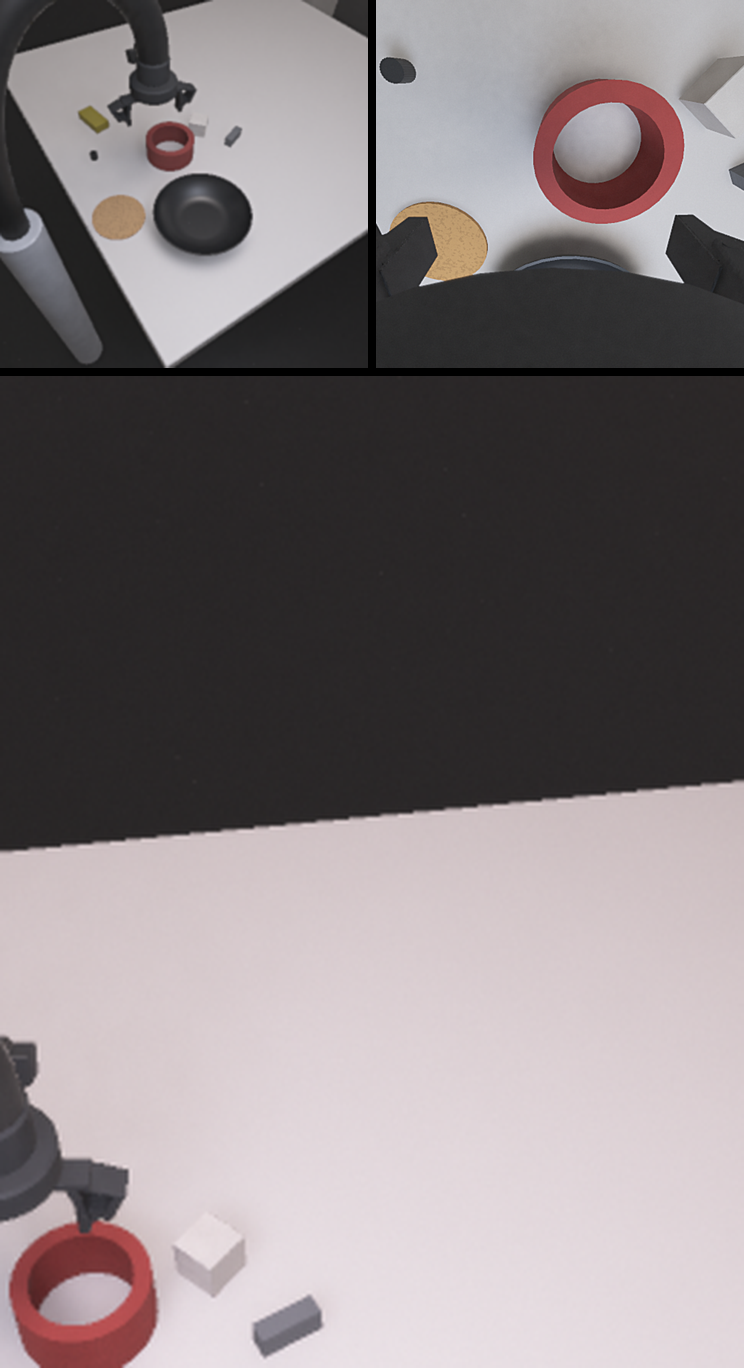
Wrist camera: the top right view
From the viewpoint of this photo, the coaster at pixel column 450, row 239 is 240 mm away.
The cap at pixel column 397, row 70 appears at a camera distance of 164 mm.
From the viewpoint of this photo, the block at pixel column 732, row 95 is 156 mm away.
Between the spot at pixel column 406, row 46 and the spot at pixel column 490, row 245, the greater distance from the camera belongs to the spot at pixel column 490, row 245.
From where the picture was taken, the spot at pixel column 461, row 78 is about 182 mm away.
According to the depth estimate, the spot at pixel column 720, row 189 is 226 mm from the camera.
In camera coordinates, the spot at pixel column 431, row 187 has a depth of 220 mm.
